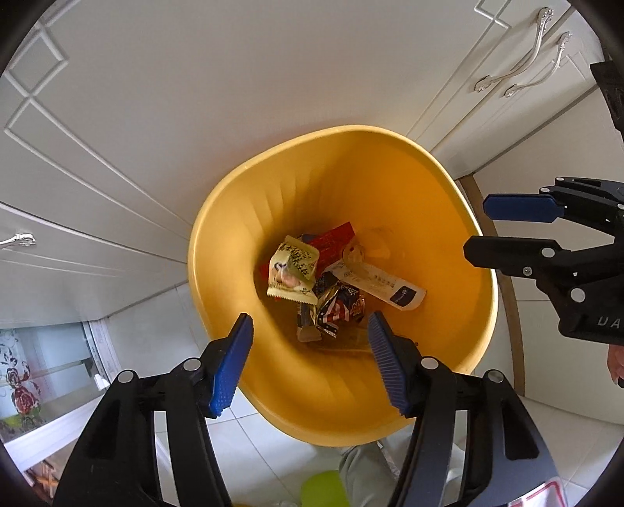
How far does the camera sit from the white label seen at 374,281? No need to be exact. Use a full sentence.

The distance from the camera to the white label seen at 374,281 comes out to 30 cm.

The red wrapper seen at 335,242 is how far from the camera? No need to be exact. Use a full sentence.

The distance between the lens and the red wrapper seen at 335,242 is 34 cm.

Pixel 336,225 vs the dark foil wrapper seen at 339,312: is the first one farther from the camera?

Yep

How far away does pixel 409,264 sit from the point where this was shot? No need to be exact. Use a full sentence.

The distance from the camera to pixel 409,264 comes out to 27 cm.

If you measured from the camera, how much farther would pixel 256,445 be than the yellow bin seen at 449,195? No need to be exact. Use a full sentence.

Along the optical axis, pixel 256,445 lies beyond the yellow bin seen at 449,195 by 39 cm.

quick q: the pale green snack packet seen at 293,273 under 23 cm from the cam?

Nope

Quick one: pixel 472,139 nearer the lens than pixel 485,392?

Nope

